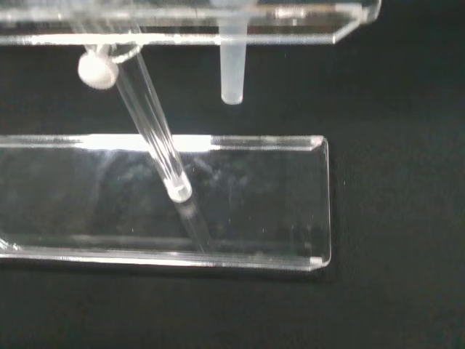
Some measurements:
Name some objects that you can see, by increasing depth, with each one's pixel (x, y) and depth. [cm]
white round ball: [96, 70]; 16.5 cm
translucent plastic tube: [232, 54]; 17.6 cm
translucent plastic tube: [134, 83]; 20.3 cm

